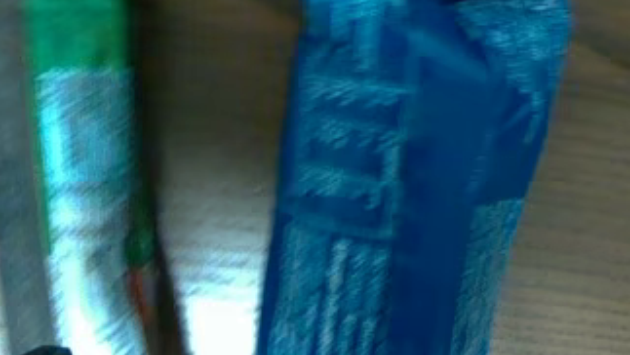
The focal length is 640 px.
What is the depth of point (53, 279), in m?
0.116
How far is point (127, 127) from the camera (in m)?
0.116
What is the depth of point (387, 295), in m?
0.098
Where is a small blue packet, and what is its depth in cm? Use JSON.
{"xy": [435, 24], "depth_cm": 9.9}
